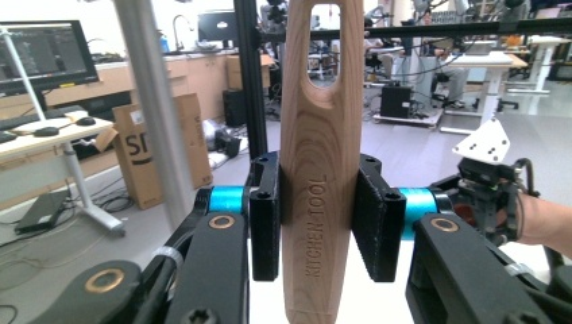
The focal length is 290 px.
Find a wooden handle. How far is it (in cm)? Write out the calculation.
Position in the image: (320, 137)
Edges: (281, 159), (358, 163)
Apparent size = sqrt((358 - 281)^2 + (163 - 159)^2) = 77 px
Physical size: about 2.4 cm
Depth = focal length * physical size / apparent size = 290 * 2.4 / 77 = 9.0 cm
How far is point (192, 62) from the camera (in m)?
3.072
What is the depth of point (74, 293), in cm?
5.0
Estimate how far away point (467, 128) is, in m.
3.065
